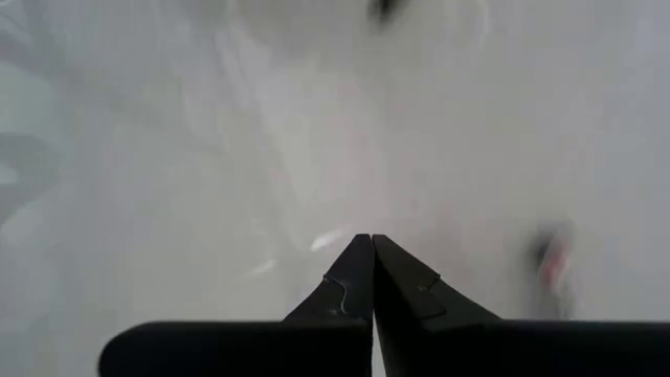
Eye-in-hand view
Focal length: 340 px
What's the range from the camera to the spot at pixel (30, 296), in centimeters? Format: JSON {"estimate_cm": 24.8}
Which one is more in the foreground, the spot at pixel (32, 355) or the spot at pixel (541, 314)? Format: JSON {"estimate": "spot at pixel (541, 314)"}
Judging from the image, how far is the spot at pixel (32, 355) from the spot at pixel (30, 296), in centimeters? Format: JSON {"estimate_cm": 4.1}
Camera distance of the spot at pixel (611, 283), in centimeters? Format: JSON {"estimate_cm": 15.8}
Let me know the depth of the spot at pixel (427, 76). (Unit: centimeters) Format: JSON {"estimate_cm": 20.2}
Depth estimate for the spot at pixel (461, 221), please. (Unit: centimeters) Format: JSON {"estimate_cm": 18.1}
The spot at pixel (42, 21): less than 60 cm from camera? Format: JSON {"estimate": true}
